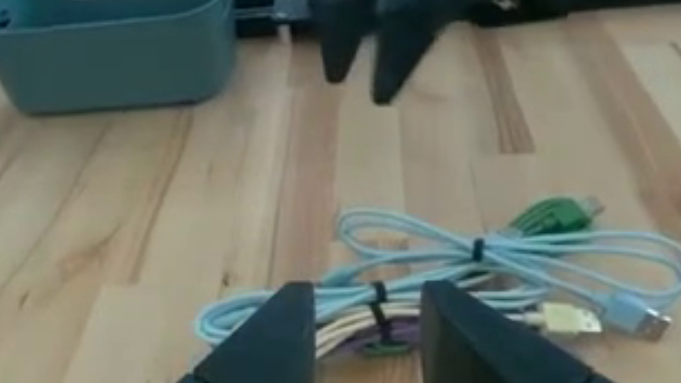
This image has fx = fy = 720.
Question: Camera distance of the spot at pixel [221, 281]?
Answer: The depth of the spot at pixel [221, 281] is 41.3 centimetres.

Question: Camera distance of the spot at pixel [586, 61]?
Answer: The depth of the spot at pixel [586, 61] is 58.4 centimetres.

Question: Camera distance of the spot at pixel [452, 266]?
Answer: The depth of the spot at pixel [452, 266] is 37.4 centimetres.

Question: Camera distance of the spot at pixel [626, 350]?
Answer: The depth of the spot at pixel [626, 350] is 34.9 centimetres.

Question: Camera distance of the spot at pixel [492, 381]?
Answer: The depth of the spot at pixel [492, 381] is 7.6 centimetres.

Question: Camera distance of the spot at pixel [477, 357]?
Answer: The depth of the spot at pixel [477, 357] is 8.1 centimetres.

